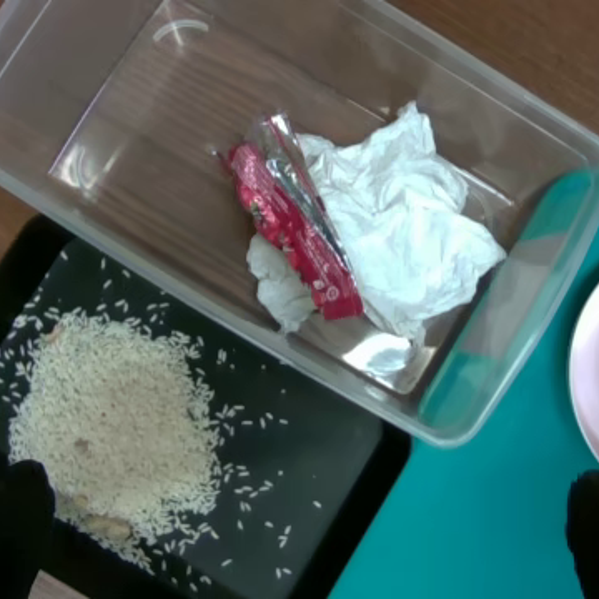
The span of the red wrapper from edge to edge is 3.9 centimeters.
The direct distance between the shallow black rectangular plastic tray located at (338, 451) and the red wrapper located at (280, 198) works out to 17.1 centimeters.
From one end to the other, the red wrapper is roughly 12.0 centimeters.
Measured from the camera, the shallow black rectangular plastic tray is 36.2 centimeters away.
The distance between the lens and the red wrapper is 32.4 centimeters.
